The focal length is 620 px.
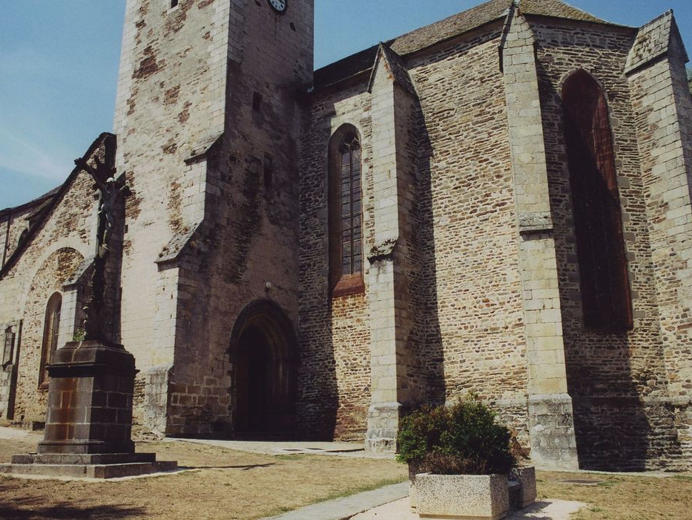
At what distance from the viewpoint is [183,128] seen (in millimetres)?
18941

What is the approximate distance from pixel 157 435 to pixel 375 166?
8.87 m

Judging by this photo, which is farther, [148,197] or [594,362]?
[148,197]

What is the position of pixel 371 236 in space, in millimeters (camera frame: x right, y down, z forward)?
(718, -667, 17857)

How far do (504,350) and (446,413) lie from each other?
7.77m

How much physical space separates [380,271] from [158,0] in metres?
13.3

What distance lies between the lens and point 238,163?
1820 cm

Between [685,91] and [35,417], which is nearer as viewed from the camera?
[685,91]

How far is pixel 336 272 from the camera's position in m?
18.8

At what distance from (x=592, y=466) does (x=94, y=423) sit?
33.1 feet

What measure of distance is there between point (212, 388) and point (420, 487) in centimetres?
1014

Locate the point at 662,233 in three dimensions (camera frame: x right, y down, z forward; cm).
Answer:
(772, -64, 1535)

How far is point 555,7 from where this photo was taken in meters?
17.7

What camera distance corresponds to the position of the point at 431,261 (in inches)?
663

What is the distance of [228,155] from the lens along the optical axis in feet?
58.7

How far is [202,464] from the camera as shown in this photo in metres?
10.7

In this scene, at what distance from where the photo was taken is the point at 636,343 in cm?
1478

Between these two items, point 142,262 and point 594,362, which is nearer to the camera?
point 594,362

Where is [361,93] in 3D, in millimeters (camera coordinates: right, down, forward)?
(481, -5164, 19385)

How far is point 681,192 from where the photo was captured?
1506 centimetres

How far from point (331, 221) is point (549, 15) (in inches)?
325
